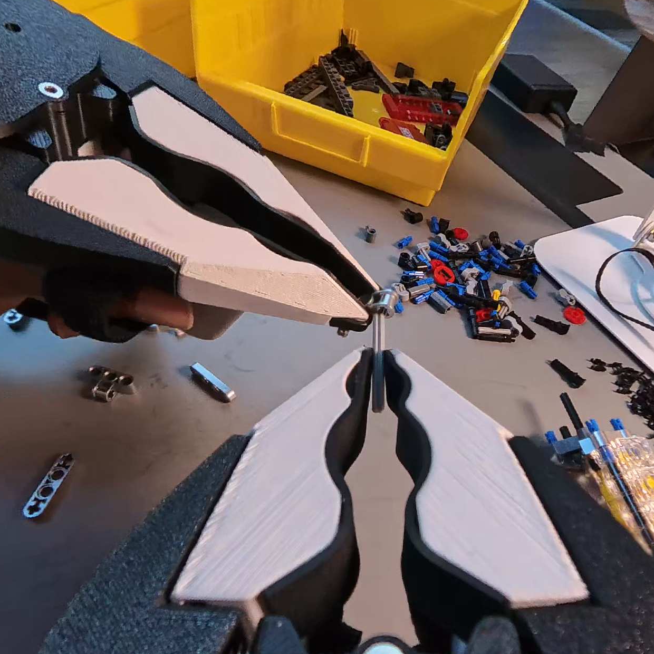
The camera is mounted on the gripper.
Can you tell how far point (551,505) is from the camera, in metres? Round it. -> 0.07 metres
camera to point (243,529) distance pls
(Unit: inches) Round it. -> 3 inches
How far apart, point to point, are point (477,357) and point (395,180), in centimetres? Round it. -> 17 centimetres
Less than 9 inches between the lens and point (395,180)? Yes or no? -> no
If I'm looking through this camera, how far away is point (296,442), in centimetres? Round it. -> 9 centimetres
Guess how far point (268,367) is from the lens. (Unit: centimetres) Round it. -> 25 centimetres
